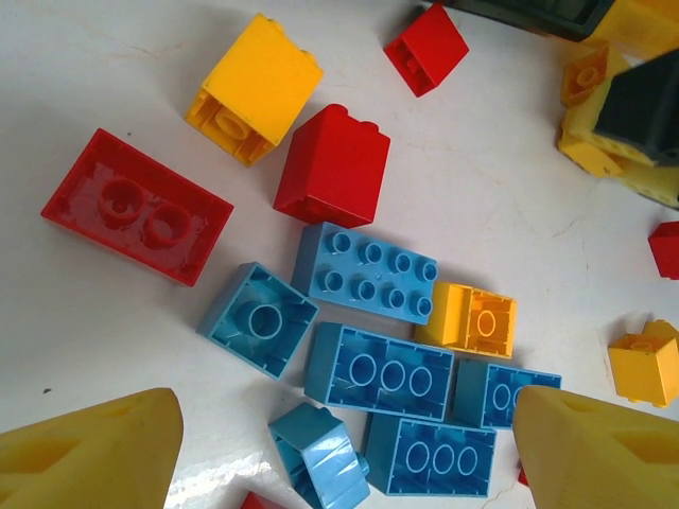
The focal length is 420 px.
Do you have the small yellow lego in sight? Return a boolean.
true
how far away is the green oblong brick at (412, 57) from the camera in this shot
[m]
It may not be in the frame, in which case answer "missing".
missing
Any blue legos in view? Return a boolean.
true
